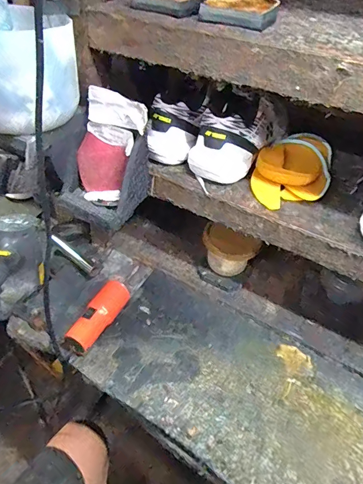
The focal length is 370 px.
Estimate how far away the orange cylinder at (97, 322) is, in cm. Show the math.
Opposite edges: (123, 283), (72, 350)
Real size ≈ 13.2 cm
Size in the image = √((123 - 72)² + (350 - 283)²) = 84 px
Distance from the camera = focal length · real size / size in the image = 370 · 13.2 / 84 = 58.1 cm
